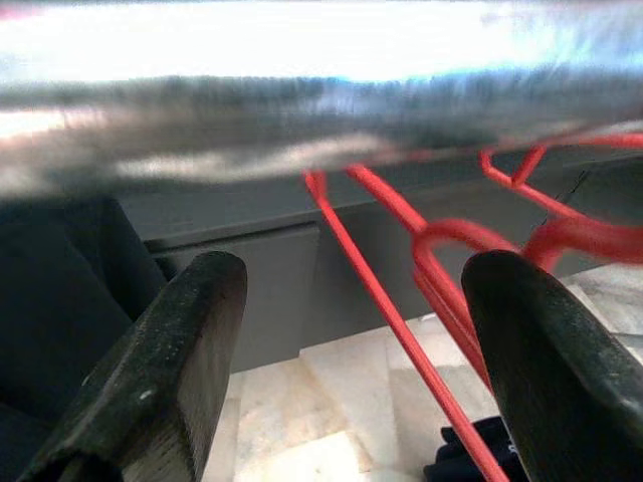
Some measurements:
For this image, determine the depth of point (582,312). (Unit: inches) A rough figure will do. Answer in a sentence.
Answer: It's about 3 inches away.
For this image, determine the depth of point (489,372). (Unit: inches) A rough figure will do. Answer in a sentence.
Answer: It's about 3 inches away.
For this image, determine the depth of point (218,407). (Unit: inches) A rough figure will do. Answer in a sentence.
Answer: It's about 3 inches away.
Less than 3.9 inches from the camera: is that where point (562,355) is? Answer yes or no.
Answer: yes
